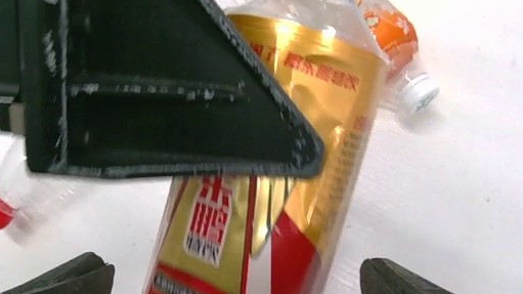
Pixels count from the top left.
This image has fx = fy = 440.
Would pushing the red-and-gold label at column 251, row 261 toward the orange-labelled bottle at column 389, row 26 send it rightward in this image? Yes.
If the red-and-gold label at column 251, row 261 is handed over to where the orange-labelled bottle at column 389, row 26 sits, which way does it travel in the image, left or right? Right.
Should the photographer's focus distance for the orange-labelled bottle at column 389, row 26 be set farther or nearer compared with that for the red-and-gold label at column 251, row 261? Farther.
Sweeping your gaze up the frame from its lower edge, which would you notice first, the red-and-gold label at column 251, row 261 or the orange-labelled bottle at column 389, row 26? The red-and-gold label.
For an observer way out past the red-and-gold label at column 251, row 261 and the orange-labelled bottle at column 389, row 26, facing the camera, which would be the background object, the red-and-gold label at column 251, row 261 or the orange-labelled bottle at column 389, row 26? The red-and-gold label.
